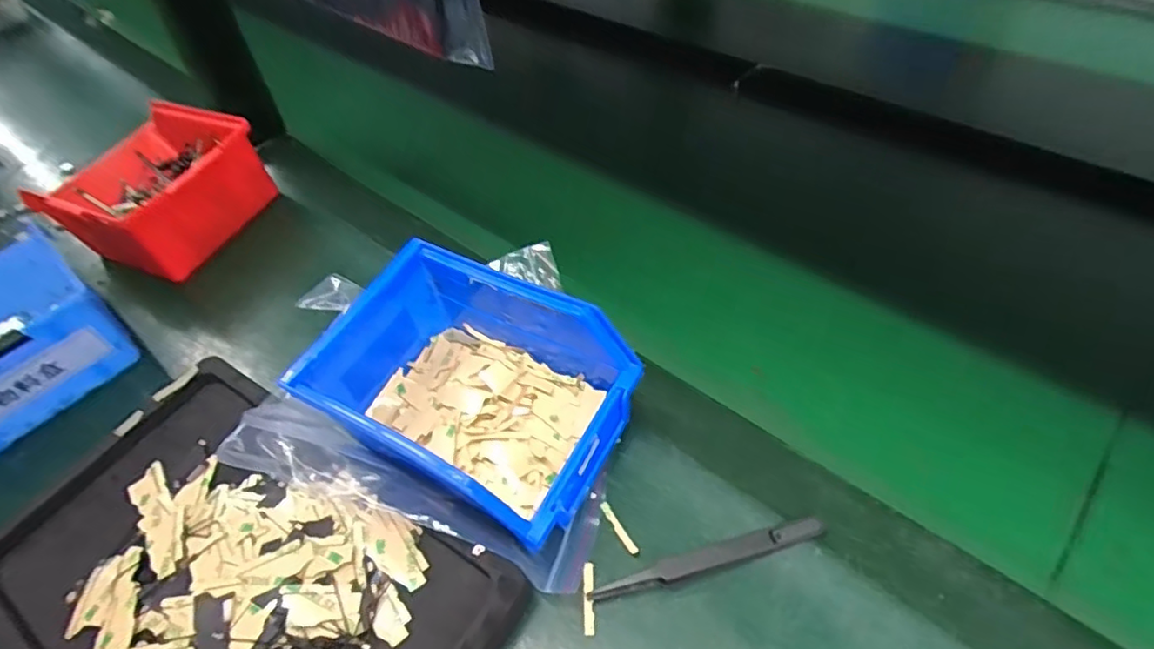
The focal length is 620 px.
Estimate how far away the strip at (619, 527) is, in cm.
30.0
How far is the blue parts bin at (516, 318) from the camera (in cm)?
32.0
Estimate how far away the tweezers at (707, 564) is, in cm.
28.3
